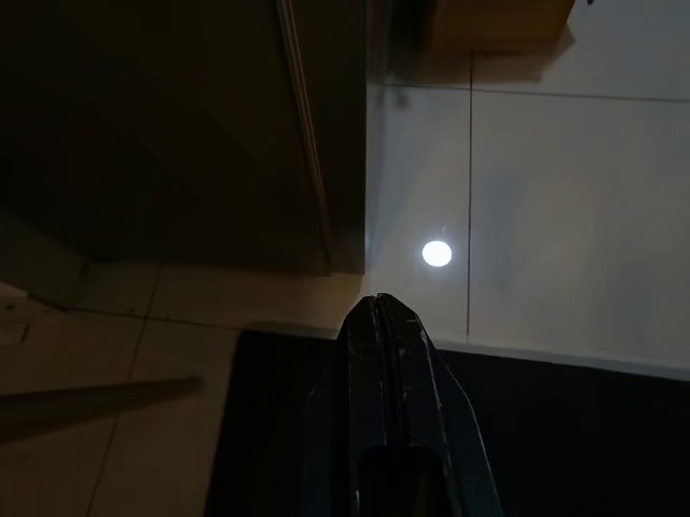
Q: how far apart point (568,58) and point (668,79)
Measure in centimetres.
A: 21.7 centimetres
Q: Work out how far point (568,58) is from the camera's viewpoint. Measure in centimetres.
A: 99.2 centimetres
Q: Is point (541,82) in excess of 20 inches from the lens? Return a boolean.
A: true
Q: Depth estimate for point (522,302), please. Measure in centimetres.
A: 81.5 centimetres
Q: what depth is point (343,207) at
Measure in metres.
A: 0.545 metres
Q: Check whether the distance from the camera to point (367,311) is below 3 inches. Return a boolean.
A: false
